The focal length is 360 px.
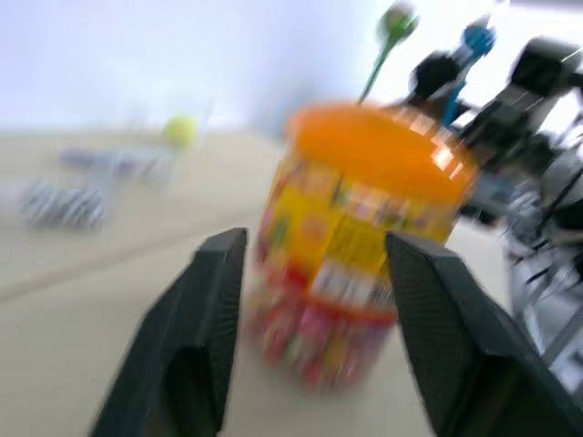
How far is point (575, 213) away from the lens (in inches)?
15.16

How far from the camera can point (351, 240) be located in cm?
22.2

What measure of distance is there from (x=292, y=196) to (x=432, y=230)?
0.292 feet

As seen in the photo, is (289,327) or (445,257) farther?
(289,327)

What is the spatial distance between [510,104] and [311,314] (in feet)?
0.879

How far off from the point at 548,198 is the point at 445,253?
1.302ft

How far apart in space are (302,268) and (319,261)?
14 mm

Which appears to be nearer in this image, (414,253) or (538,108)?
(414,253)

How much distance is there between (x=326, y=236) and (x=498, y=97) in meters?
0.239

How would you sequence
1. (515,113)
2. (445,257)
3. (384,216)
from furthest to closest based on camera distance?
(515,113) > (384,216) > (445,257)

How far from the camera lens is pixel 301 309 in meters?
0.254

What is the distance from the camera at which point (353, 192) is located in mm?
213

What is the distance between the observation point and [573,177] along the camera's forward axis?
36.8 centimetres

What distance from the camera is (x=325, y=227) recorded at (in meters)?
0.227

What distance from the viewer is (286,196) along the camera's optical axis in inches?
9.48

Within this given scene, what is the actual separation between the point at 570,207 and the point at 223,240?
0.436m

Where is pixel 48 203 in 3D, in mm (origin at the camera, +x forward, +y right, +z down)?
(341, -233, -16)

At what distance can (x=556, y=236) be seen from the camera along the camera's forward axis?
411mm

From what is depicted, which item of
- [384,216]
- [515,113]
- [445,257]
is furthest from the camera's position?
[515,113]

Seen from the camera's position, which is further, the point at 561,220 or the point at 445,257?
the point at 561,220

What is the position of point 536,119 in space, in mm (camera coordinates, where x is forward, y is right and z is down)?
(332, 230, -94)

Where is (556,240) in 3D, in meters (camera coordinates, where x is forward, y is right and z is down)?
(0.414, 0.308, 0.024)

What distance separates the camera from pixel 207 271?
0.073 metres
